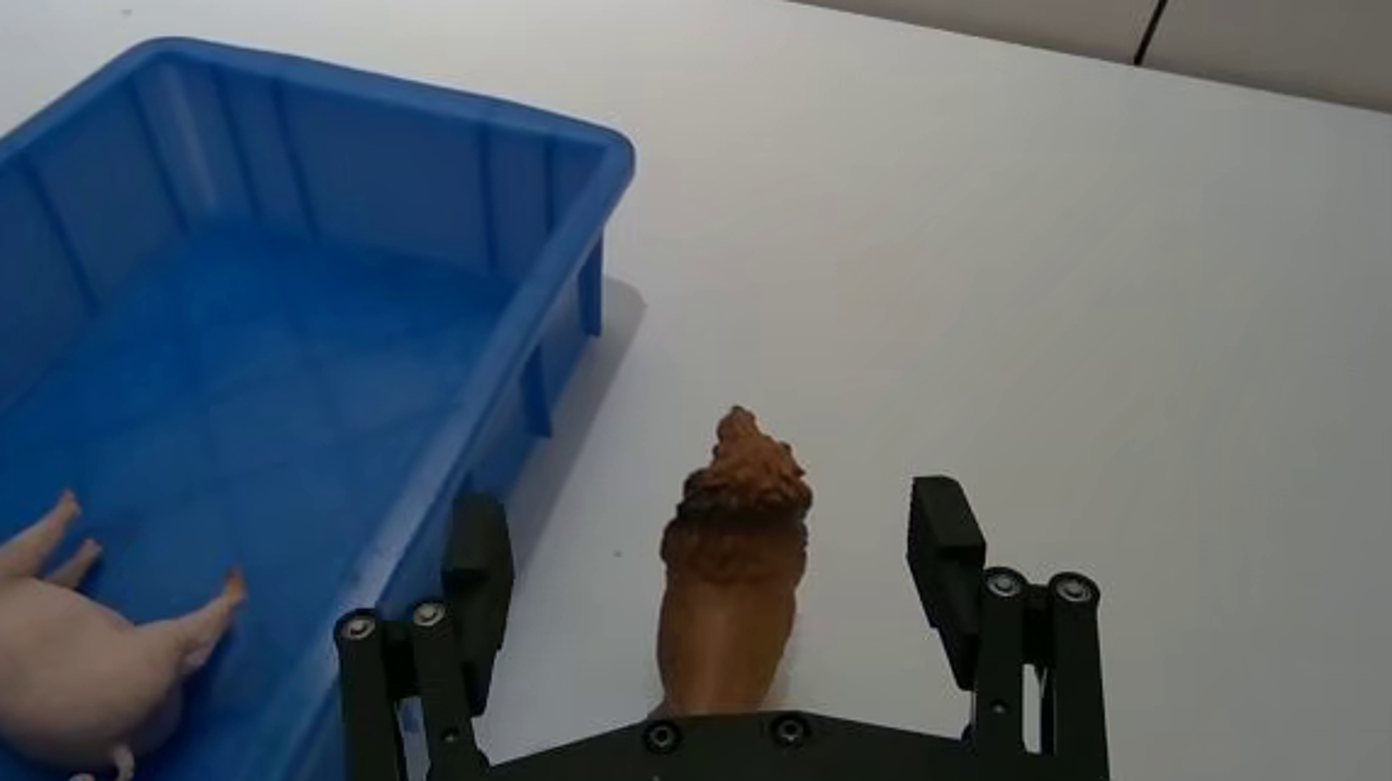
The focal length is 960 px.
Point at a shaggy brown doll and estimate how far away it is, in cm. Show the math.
Pixel: (738, 551)
Edge pixels: (659, 556), (805, 569)
Span in the image = √((805 - 659)² + (569 - 556)²) = 147 px
Actual span ≈ 3.4 cm
Distance = focal length × actual span / span in the image = 960 × 3.4 / 147 = 22.2 cm
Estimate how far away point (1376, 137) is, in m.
0.466
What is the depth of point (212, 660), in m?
0.244
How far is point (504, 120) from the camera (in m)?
0.307
